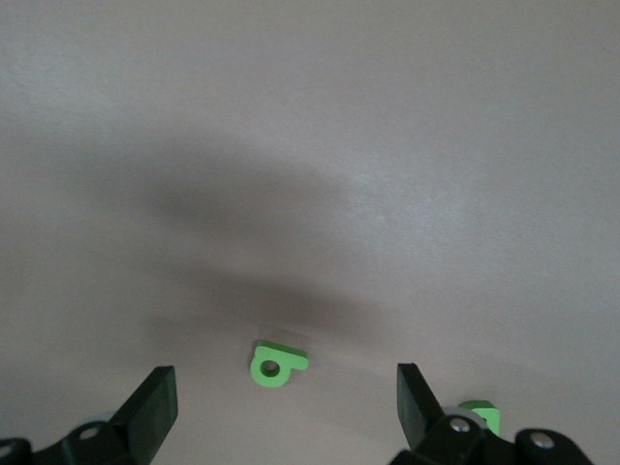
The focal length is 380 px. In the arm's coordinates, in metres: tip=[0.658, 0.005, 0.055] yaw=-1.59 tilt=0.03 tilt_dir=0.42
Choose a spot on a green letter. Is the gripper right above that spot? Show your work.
Green letter: at (276, 365)
Spot straight below the gripper: (294, 324)
Offset right in the picture ≈ -0.010 m
Offset up in the picture ≈ -0.026 m
Picture right, in the arm's axes = (cos(yaw), sin(yaw)) = (cos(-1.59), sin(-1.59)) = (-0.019, -1.000)
Picture up, in the arm's axes = (-sin(yaw), cos(yaw)) = (1.000, -0.019)
Move = offset right * picture right + offset up * picture up = -0.010 * (-0.019, -1.000) + (-0.026) * (1.000, -0.019) = (-0.026, 0.010) m
Goal = tip + move = (0.658, 0.005) + (-0.026, 0.010) = (0.632, 0.015) m
Length of the move = sqrt((-0.026)^2 + 0.010^2) = 0.028 m
Lined up (within 0.02 m)? 0.028 >= 0.02, so no
